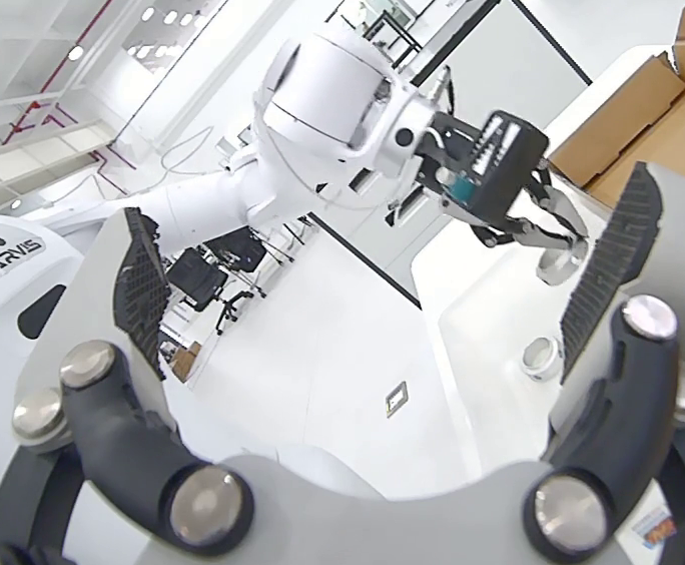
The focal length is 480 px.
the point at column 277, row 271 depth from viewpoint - 498 centimeters
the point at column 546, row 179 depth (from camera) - 36 centimeters
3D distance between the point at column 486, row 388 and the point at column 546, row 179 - 29 centimeters
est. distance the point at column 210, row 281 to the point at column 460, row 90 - 380 centimeters
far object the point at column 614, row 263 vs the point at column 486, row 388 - the point at column 486, row 388
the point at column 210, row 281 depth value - 453 centimeters
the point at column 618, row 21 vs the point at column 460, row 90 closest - the point at column 460, row 90
